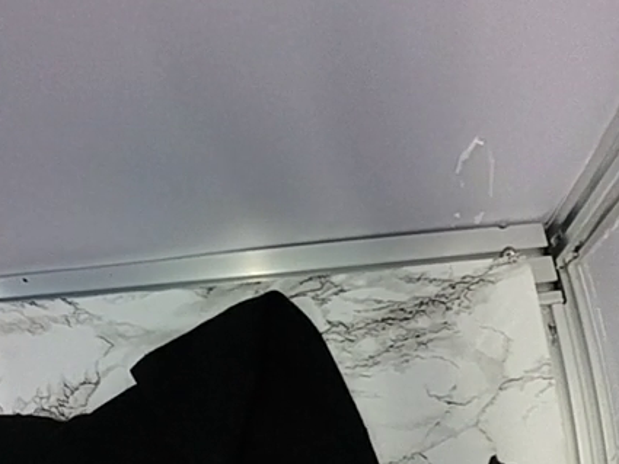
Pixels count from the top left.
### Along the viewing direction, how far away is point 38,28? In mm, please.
Its depth is about 188 millimetres.

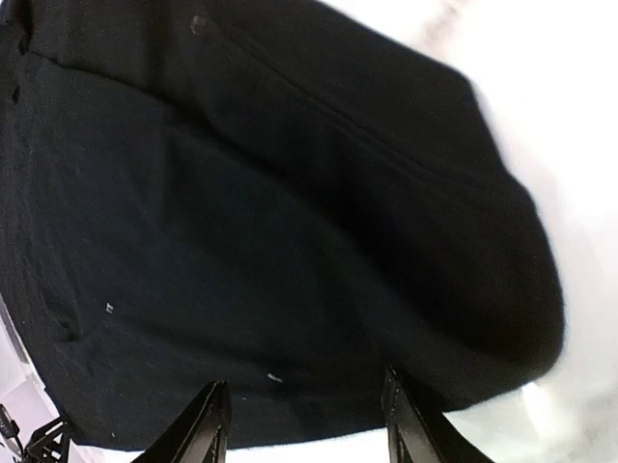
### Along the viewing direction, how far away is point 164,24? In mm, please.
Its depth is about 108 millimetres.

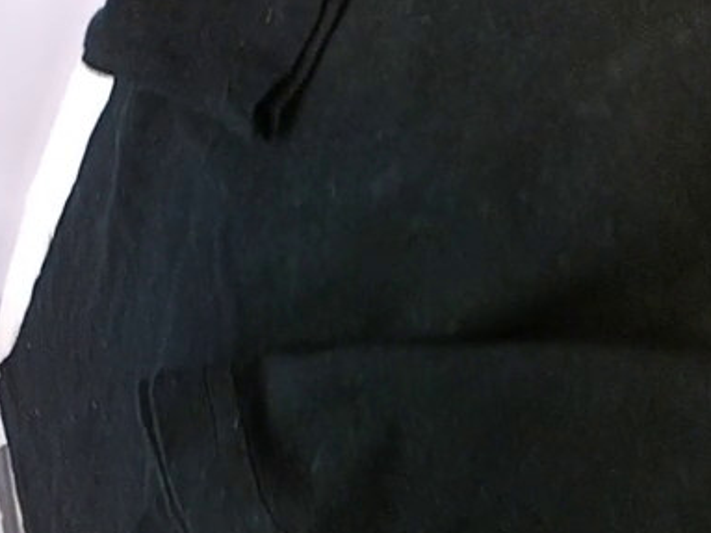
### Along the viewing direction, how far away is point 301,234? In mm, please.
Its depth is about 132 millimetres.

